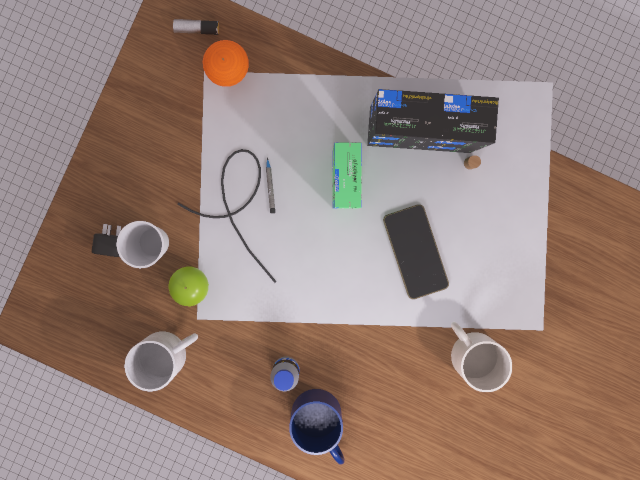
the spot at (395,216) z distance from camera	1.44 meters
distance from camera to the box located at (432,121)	1.24 meters
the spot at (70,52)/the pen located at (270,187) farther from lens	the spot at (70,52)
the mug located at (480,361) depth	1.45 meters
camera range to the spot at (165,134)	1.45 meters
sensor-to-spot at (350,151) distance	1.28 meters
